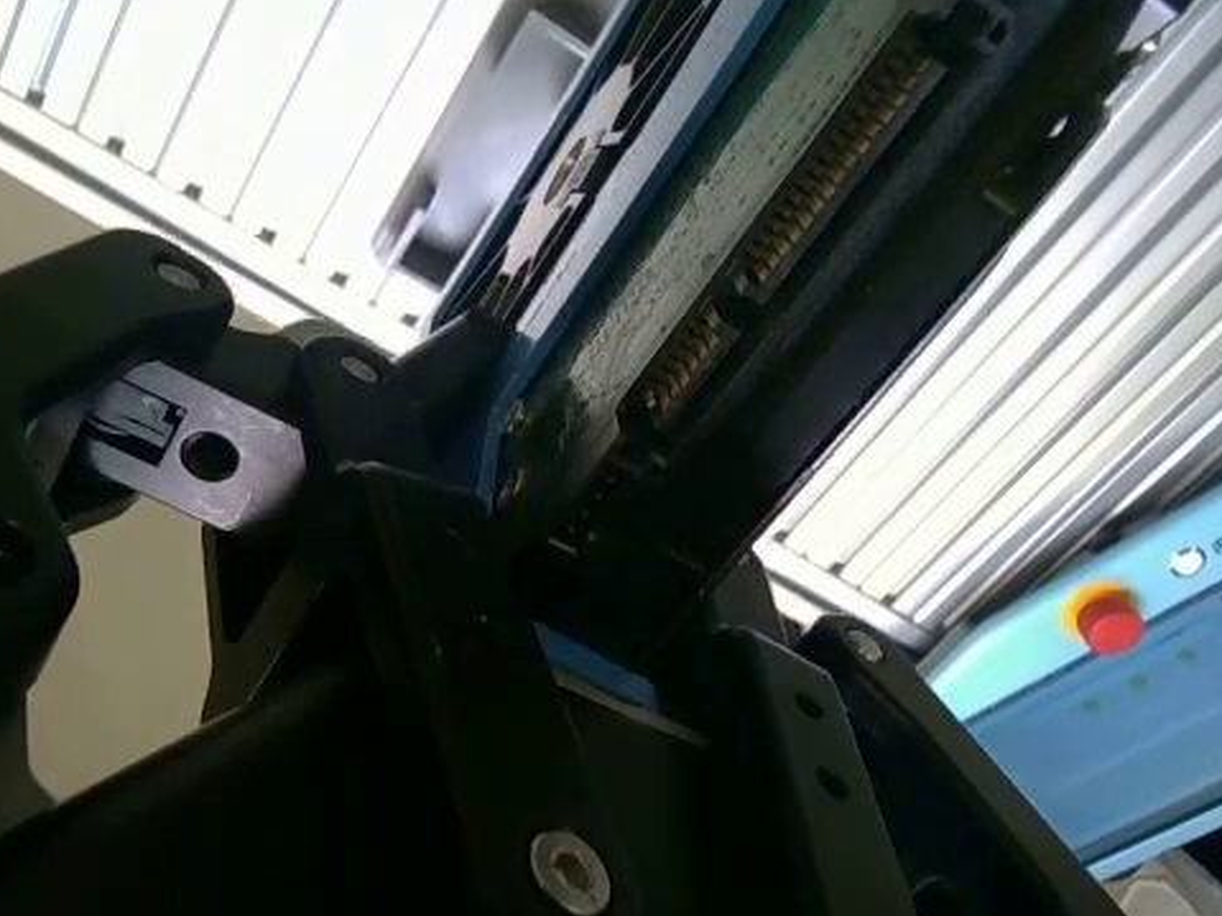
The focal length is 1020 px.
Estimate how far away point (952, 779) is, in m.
0.104
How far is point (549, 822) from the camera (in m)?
0.070
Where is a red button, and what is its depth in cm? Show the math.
Location: (1111, 623)
Edge pixels: (1089, 602), (1134, 647)
Size in pixels = √((1134 − 1089)² + (647 − 602)²) = 64 px
Real size ≈ 3.2 cm
Depth = focal length × real size / size in pixels = 1020 × 3.2 / 64 = 51.0 cm
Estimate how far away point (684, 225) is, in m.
0.116
